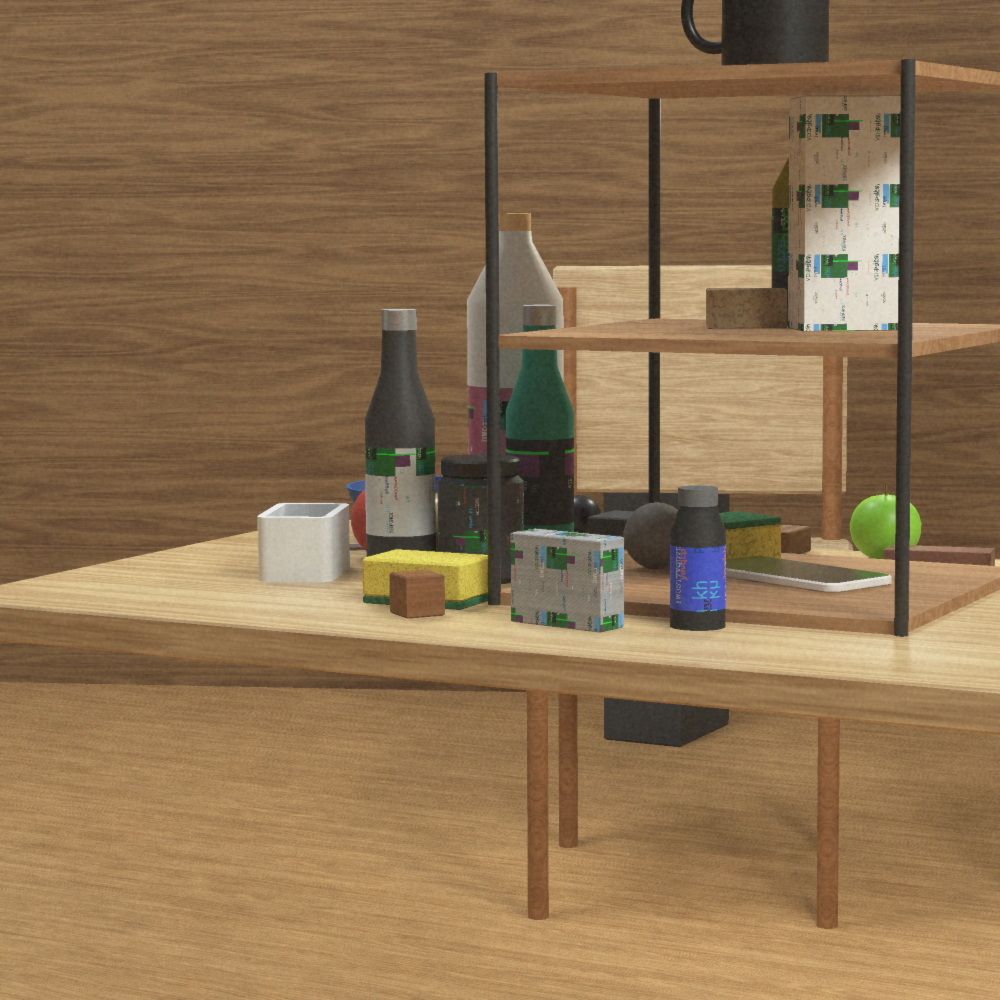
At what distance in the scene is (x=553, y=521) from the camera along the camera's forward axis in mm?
2243

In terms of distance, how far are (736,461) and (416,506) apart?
1.555 metres

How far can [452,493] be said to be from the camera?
2156 mm

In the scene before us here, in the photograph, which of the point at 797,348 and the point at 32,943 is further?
the point at 32,943

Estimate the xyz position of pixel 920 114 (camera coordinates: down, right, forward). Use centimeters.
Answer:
(-71.1, 77.6, 472.6)

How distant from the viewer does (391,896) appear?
3.502m

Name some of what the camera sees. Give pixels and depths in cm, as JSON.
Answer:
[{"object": "sponge", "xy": [453, 566], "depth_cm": 203.0}, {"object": "box", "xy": [843, 212], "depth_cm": 205.3}]

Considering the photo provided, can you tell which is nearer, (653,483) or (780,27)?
(780,27)

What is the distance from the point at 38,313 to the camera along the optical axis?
196.48 inches

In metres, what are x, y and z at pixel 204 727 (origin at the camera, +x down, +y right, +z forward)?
(0.412, -0.535, 4.637)

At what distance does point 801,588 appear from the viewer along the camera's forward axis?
206.1 cm

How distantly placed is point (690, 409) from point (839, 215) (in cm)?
162.2

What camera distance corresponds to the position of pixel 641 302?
144.24 inches

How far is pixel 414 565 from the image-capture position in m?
2.046

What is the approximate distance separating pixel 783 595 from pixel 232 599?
44.8cm

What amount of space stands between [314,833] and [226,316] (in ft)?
4.614

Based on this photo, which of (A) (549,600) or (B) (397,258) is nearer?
(A) (549,600)

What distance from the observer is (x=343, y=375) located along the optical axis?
4925 mm
